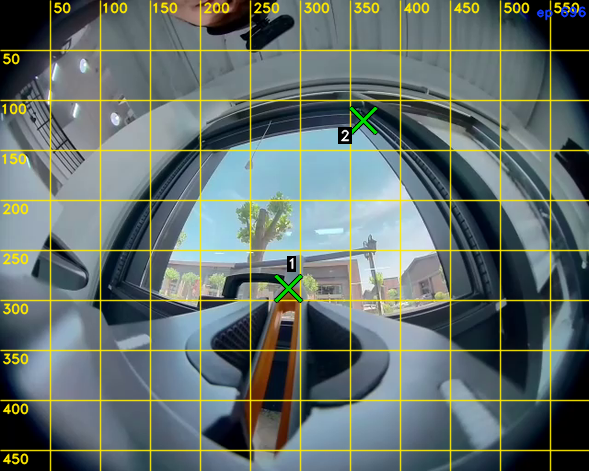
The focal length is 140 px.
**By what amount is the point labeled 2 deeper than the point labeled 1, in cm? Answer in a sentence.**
Subtracting the depth of the point labeled 1 from that of the point labeled 2 gives 32.4 centimetres.

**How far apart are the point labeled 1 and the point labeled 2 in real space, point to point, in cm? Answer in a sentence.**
The vector from the point labeled 1 to the point labeled 2 has a length of 66.4 centimetres.

